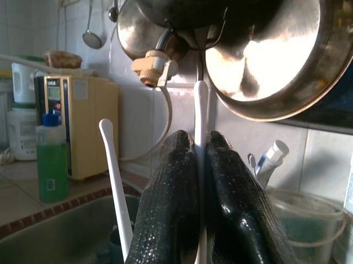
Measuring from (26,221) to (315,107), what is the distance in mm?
578

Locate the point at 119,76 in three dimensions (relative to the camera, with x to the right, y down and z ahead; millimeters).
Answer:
(-182, -164, 699)

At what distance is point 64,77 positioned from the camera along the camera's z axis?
0.55 m

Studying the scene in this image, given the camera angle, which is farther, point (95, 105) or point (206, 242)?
point (95, 105)

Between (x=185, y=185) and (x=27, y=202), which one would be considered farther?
(x=27, y=202)

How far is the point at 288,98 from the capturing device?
1.202ft

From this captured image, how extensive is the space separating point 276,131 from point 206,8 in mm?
268

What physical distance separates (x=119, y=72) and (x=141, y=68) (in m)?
0.37

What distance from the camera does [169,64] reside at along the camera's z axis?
34.4 cm

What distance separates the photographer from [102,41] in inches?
28.76

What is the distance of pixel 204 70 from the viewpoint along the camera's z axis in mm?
502

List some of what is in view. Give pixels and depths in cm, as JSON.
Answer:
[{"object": "white brush handle", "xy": [200, 115], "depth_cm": 8.4}]

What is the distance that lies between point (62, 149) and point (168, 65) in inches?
12.98

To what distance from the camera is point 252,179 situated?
0.06 meters

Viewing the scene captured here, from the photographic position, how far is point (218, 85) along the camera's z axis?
448 mm

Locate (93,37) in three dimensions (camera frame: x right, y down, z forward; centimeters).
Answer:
(-27.4, -29.6, 72.3)

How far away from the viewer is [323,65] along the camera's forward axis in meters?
0.32

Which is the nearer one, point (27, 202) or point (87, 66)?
point (27, 202)
